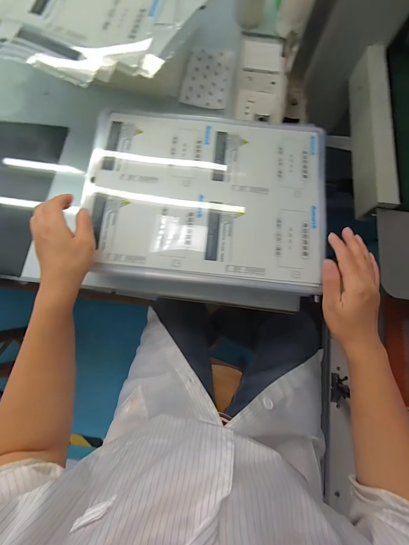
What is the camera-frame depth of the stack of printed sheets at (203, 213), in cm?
40.4
